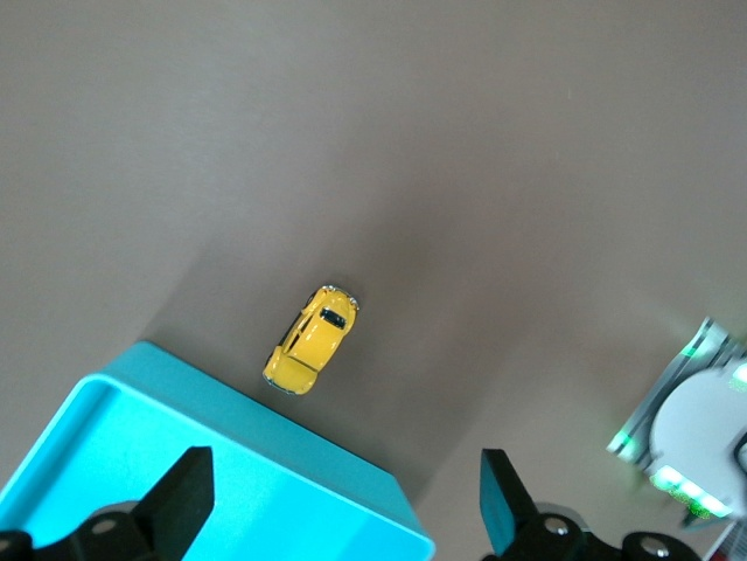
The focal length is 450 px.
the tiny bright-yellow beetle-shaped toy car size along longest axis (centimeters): 10.0
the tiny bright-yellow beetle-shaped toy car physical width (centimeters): 4.4
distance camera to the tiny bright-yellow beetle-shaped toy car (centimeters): 37.8
